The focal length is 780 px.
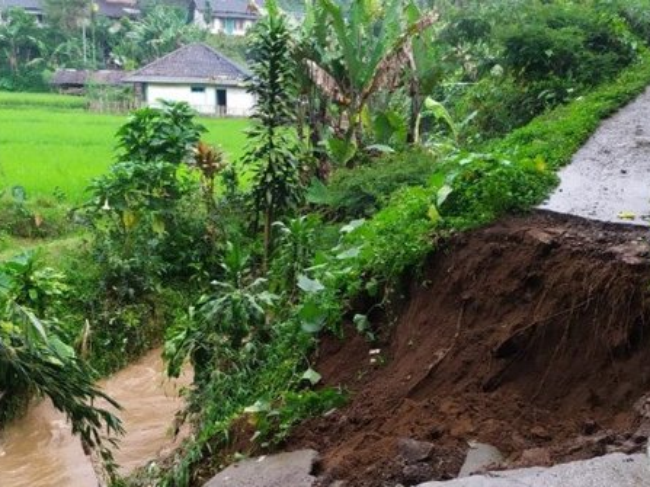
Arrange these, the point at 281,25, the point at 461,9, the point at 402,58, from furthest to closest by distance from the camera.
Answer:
1. the point at 461,9
2. the point at 402,58
3. the point at 281,25

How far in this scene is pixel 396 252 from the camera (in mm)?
4792

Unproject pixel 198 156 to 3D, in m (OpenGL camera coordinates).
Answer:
(-1.60, 1.10, -9.79)

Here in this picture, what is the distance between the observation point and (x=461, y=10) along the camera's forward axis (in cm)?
1219

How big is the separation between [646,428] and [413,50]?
24.1 feet

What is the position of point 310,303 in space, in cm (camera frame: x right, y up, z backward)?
(-9, -38, -495)

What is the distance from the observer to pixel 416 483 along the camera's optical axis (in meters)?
3.08

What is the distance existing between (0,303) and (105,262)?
4160mm

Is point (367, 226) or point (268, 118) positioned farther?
point (268, 118)

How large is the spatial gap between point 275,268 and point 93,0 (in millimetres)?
34132

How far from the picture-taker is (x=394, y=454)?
3.29 m

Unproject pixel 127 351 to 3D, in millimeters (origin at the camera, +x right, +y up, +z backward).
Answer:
(-2145, -1167, -8385)

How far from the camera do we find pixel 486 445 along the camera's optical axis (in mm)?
3240

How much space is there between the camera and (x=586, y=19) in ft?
33.0

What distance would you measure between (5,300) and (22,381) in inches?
29.0

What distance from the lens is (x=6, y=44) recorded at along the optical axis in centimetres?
3284

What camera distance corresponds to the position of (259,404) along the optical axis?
4284 millimetres

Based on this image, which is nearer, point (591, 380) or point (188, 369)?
point (591, 380)

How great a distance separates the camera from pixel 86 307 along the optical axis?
8.38 m

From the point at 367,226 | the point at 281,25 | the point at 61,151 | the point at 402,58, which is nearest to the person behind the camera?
the point at 367,226

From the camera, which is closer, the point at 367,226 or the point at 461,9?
the point at 367,226

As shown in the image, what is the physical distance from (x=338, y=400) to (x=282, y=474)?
66cm

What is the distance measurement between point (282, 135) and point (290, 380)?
3.78m
